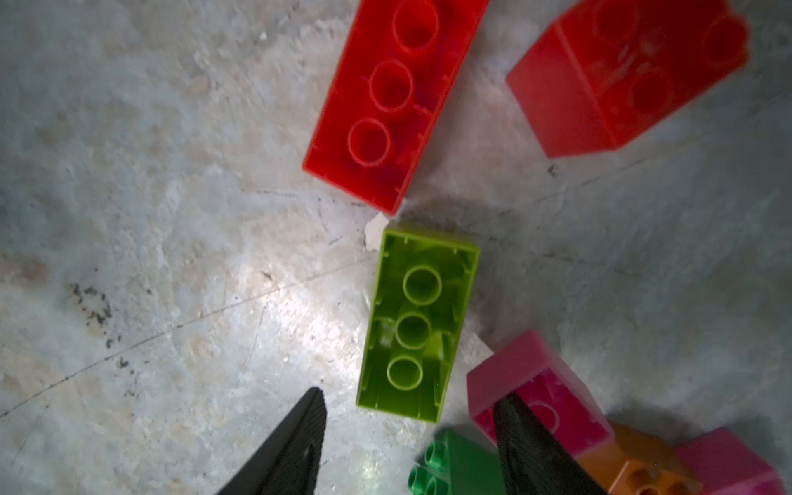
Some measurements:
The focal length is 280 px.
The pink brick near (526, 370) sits 91 millimeters from the camera.
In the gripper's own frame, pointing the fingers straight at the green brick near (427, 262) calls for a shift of 7 millimeters right and 41 millimeters up.
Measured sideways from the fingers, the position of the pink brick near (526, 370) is 40 millimeters right.
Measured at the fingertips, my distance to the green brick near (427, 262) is 46 millimeters.
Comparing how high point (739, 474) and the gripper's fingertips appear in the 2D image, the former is lower.
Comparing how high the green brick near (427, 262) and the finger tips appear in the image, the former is higher.
